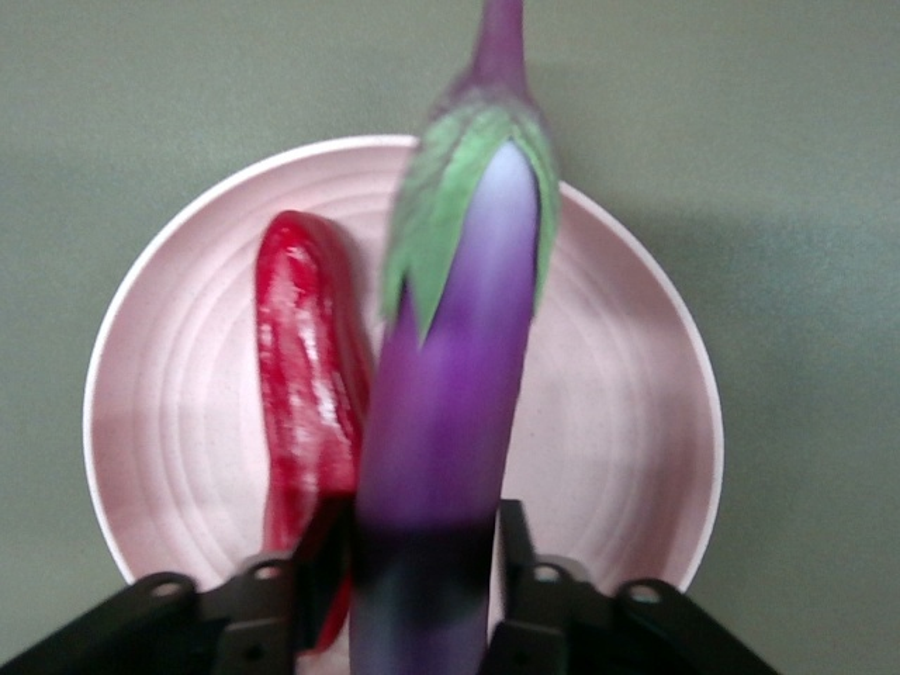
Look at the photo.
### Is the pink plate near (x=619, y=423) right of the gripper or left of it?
Right

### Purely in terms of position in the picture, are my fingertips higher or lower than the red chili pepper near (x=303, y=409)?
Lower

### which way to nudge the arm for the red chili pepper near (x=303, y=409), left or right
Left

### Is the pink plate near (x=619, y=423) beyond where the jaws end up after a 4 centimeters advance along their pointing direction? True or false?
False

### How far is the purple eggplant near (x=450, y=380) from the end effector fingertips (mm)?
72 millimeters

